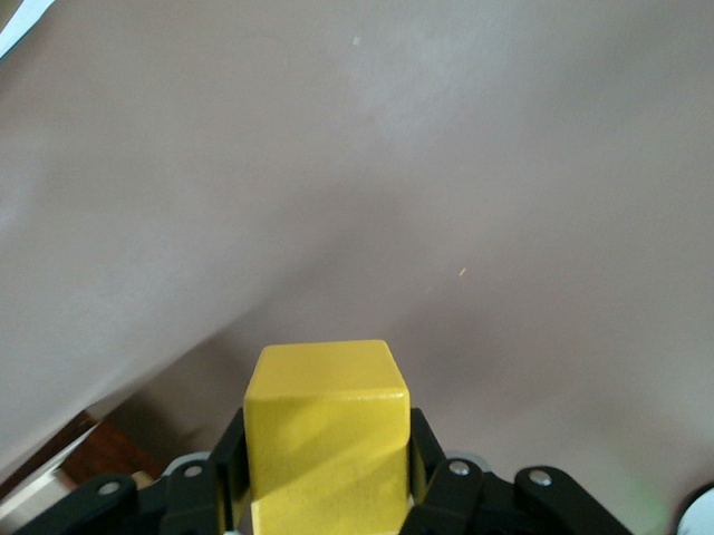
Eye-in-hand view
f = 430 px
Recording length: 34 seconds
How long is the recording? The recording is 34 seconds long.
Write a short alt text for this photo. A gripper's black fingers hold a yellow block above a plain greyish surface.
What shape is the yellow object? A rectangular block
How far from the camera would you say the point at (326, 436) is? About 12.5 cm.
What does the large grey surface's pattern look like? Plain, with soft shadows
